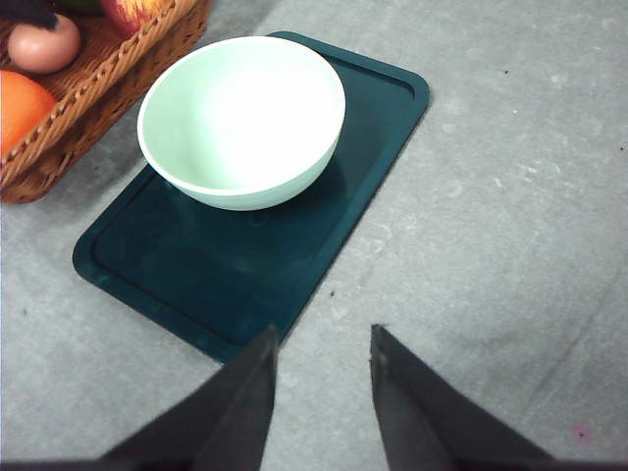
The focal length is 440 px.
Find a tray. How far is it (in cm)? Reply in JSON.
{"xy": [217, 275], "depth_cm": 29.7}
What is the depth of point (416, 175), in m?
0.33
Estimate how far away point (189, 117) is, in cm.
32.2
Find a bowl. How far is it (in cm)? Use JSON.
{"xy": [240, 122], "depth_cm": 34.0}
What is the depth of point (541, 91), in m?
0.36
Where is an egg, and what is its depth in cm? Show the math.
Pixel: (37, 49)
Edge pixels: (10, 55), (79, 35)
Apparent size = sqrt((79 - 10)^2 + (55 - 35)^2) = 72 px
True size ≈ 5.7 cm
Distance = focal length * true size / apparent size = 440 * 5.7 / 72 = 34.8 cm
